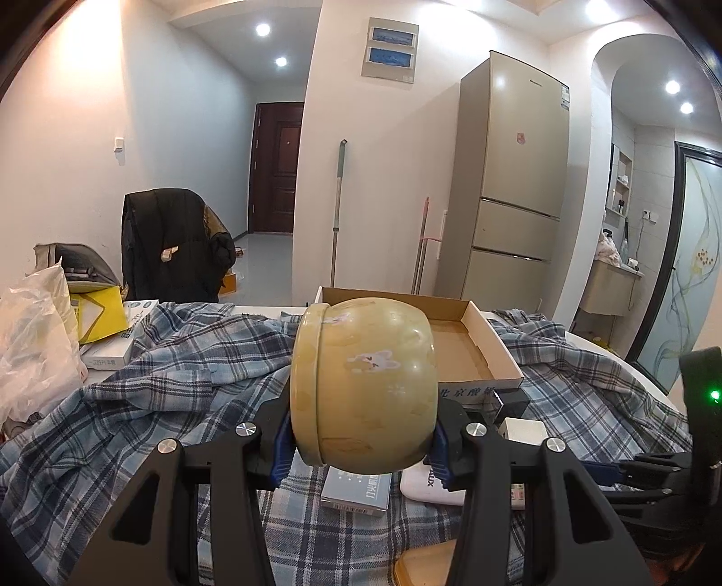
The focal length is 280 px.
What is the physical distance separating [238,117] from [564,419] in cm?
414.1

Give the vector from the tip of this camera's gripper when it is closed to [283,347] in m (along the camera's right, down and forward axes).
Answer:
(-0.094, 0.017, 0.194)

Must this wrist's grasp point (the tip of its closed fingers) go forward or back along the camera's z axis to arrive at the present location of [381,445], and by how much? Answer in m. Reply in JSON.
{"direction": "back", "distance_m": 0.055}

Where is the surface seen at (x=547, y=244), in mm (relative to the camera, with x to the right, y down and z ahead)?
(1001, -324, 1219)

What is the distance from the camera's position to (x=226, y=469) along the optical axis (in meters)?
0.056

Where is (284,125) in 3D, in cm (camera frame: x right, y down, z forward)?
(-114.9, -268.9, 343.9)

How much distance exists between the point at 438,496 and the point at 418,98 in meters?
1.822

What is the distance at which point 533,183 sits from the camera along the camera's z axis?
1.083 metres

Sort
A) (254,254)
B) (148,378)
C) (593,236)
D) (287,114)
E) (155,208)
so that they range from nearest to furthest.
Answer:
1. (148,378)
2. (155,208)
3. (593,236)
4. (254,254)
5. (287,114)

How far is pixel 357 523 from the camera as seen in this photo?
0.151 m

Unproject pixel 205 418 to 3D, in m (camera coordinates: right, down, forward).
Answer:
(-0.134, 0.099, 0.198)

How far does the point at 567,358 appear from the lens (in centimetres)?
31.7

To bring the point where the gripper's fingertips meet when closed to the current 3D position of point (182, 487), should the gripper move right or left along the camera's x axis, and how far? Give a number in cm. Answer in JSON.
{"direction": "left", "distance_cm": 4.7}

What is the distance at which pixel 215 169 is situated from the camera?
261.3 cm

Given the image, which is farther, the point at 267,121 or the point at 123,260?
the point at 267,121

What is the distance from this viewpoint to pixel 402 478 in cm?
18.0

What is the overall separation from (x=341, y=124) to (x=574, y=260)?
1646 millimetres

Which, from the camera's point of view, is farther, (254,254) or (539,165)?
(254,254)

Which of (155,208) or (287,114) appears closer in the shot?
(155,208)

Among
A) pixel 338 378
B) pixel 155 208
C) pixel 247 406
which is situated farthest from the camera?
pixel 155 208

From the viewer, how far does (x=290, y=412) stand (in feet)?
0.283

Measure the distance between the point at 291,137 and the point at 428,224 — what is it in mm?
3107

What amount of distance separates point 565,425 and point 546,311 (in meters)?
1.662

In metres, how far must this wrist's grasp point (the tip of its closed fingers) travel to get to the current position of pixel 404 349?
0.054

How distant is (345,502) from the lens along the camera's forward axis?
153 millimetres

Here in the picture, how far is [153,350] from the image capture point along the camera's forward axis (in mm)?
251

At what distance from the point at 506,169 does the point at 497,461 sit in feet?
4.512
